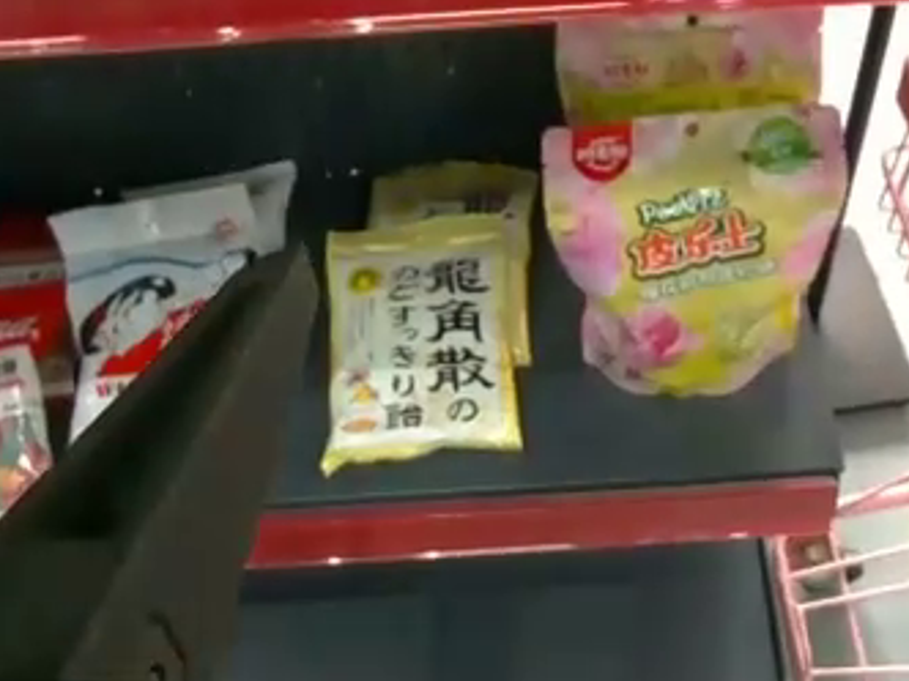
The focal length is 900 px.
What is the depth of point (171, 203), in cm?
65.4
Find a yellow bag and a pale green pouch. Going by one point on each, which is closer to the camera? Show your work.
Yellow bag: at (425, 348), depth ≈ 62.5 cm
Pale green pouch: at (691, 236), depth ≈ 54.6 cm
Comparison: 54.6 < 62.5
Closer: pale green pouch
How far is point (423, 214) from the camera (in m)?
0.686
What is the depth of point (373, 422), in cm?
59.7
